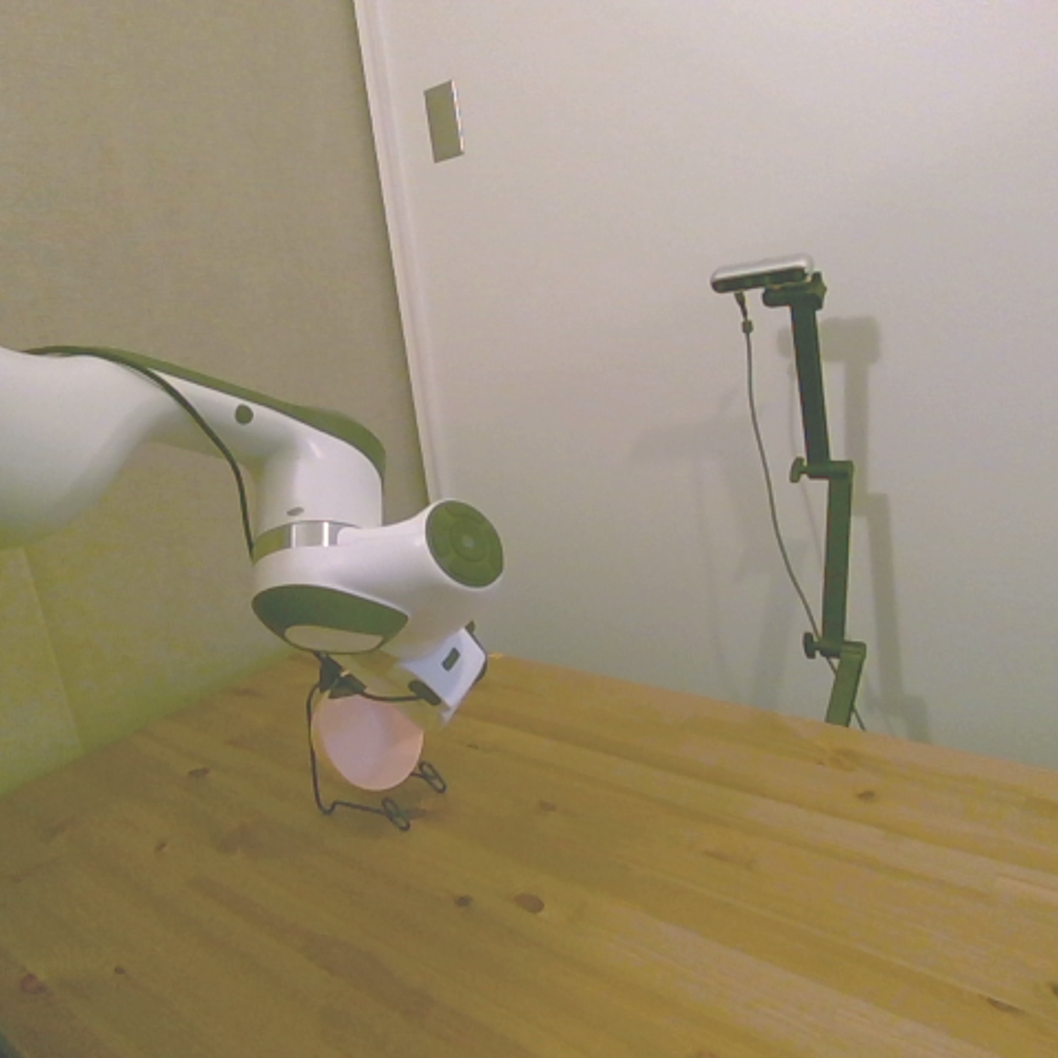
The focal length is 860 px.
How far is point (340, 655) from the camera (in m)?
0.792
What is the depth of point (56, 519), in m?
0.470
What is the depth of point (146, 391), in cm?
52.9
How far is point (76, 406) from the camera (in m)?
0.472
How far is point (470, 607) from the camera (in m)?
0.628
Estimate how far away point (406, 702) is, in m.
0.785
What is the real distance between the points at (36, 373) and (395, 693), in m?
0.427
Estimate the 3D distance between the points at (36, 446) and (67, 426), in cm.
2.2
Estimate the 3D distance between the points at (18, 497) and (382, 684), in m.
0.404
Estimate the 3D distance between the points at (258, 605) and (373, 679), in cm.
21.3
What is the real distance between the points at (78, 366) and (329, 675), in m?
0.430
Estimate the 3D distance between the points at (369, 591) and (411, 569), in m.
0.033
